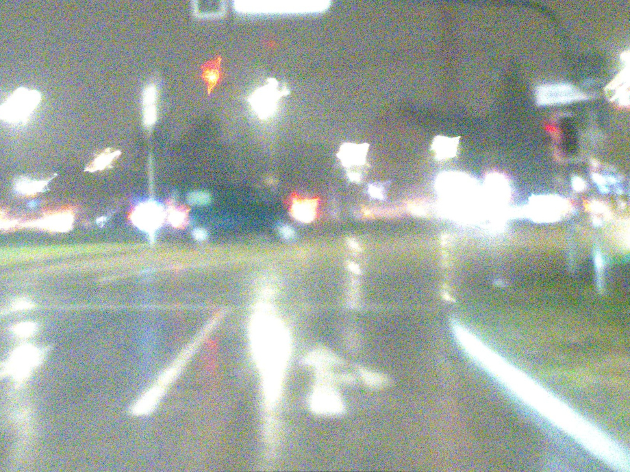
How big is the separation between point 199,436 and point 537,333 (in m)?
6.07

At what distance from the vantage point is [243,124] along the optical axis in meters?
26.2

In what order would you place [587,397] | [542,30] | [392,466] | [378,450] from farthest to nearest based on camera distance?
[542,30], [587,397], [378,450], [392,466]

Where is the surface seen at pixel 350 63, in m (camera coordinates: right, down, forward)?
(0.70, -3.35, 26.27)

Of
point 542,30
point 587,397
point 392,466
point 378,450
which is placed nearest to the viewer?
point 392,466

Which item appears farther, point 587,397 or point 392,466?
point 587,397

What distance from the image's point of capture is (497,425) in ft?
32.1

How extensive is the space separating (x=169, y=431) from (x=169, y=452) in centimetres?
92

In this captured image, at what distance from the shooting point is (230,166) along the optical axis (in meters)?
26.3

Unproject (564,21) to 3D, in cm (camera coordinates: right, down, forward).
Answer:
(478, -410, 2585)

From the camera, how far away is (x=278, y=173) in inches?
1036

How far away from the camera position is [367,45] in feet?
85.9

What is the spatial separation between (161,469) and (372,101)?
1878 centimetres

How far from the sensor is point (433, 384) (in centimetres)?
1186

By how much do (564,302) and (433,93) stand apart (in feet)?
27.0

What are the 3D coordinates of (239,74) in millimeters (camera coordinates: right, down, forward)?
(-1469, -3141, 26305)

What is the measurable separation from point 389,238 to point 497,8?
4.92 meters

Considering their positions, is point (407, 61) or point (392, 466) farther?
point (407, 61)

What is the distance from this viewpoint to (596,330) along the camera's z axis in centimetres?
1454

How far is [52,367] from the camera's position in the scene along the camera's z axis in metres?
13.0

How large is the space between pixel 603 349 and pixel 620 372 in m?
1.99

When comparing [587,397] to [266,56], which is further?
[266,56]

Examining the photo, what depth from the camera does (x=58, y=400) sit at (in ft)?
35.4
